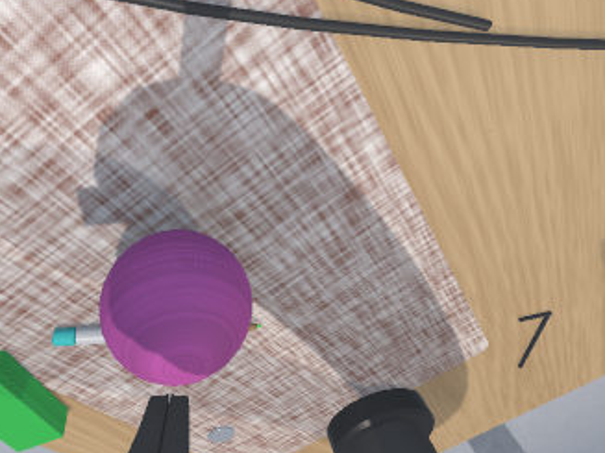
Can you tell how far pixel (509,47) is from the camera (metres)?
roughly 0.188 metres
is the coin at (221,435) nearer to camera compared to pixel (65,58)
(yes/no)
no
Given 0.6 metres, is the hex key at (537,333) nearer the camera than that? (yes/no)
yes
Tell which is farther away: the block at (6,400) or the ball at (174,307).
the block
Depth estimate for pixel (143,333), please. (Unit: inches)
roughly 5.3 inches
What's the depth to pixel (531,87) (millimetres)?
roughly 206 millimetres
